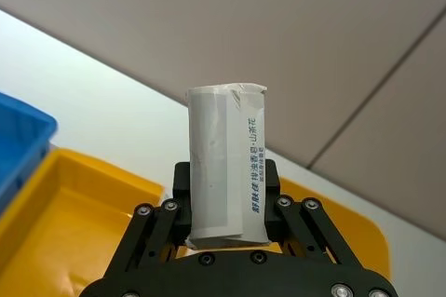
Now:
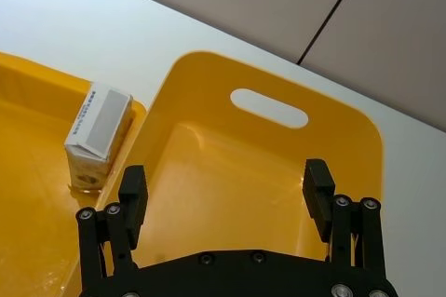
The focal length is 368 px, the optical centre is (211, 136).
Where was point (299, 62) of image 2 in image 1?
[309, 167]
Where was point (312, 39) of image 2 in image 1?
[324, 152]
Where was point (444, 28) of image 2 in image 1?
[431, 156]
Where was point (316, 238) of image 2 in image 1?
out of view
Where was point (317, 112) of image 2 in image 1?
[337, 219]
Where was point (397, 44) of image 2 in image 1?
[393, 163]
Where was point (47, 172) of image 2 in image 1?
[106, 257]
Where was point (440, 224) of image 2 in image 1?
out of view
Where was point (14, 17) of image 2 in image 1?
[79, 117]
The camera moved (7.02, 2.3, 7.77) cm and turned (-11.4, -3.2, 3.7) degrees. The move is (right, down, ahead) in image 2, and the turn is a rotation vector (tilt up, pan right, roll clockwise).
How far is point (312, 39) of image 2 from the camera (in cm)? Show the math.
Same point in image 1: (324, 152)
Lens distortion: small
With the camera's turn undone = (324, 152) rotated by (11.4, 3.2, -3.7) degrees = (347, 70)
Disparity in x = 347 − 312 = 35 px
Pixels from centre = 347 − 211 = 136 px
Depth = (focal length × move right − pixels from centre × move ahead) ÷ disparity = (368 × 7.02 − 136 × 7.77) ÷ 35 = (2583.36 − 1056.72) ÷ 35 = 1526.64 ÷ 35 = 43.6 cm
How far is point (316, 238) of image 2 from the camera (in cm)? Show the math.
Same point in image 1: out of view, so can't triangulate
Depth ≈ 36.4 cm
